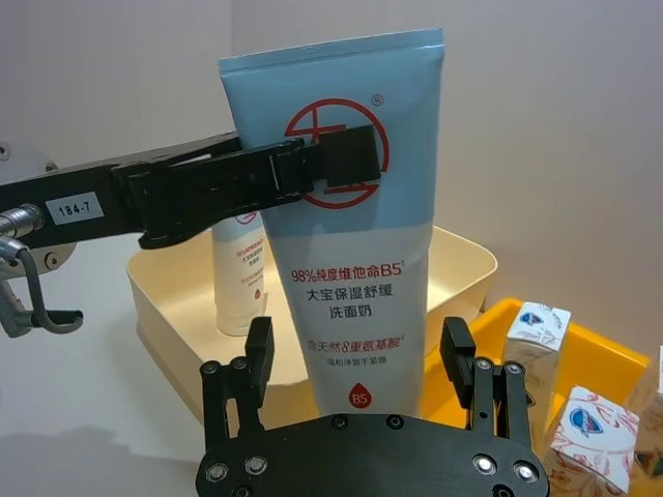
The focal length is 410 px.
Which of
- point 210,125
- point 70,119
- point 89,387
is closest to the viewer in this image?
point 89,387

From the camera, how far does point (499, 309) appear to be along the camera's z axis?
375 mm

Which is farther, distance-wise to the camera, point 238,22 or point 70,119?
point 238,22

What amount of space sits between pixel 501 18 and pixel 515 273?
0.882 ft

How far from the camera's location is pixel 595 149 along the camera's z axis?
0.372m

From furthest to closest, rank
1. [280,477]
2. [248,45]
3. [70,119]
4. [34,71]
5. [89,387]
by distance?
[248,45] → [70,119] → [34,71] → [89,387] → [280,477]

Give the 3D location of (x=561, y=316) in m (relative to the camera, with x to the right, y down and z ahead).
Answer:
(0.174, 0.052, 0.308)

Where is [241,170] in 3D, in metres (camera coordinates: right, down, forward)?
(-0.027, -0.023, 0.121)

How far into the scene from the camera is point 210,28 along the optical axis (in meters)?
0.711

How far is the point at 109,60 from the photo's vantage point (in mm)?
628

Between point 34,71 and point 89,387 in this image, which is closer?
point 89,387

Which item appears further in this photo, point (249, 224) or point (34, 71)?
point (34, 71)

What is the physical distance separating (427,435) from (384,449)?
0.013 meters

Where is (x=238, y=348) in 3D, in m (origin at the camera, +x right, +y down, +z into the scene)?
(-0.094, 0.099, 0.405)

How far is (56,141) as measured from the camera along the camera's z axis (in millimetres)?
631

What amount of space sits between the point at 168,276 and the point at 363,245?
1.156 ft

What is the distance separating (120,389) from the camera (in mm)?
346

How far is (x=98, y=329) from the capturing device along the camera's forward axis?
0.408 metres

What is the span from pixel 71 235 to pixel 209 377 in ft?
0.234

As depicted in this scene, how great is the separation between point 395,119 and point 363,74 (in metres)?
0.017

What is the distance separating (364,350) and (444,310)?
21.9cm

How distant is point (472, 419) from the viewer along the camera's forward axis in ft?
0.435

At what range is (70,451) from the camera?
29.7cm
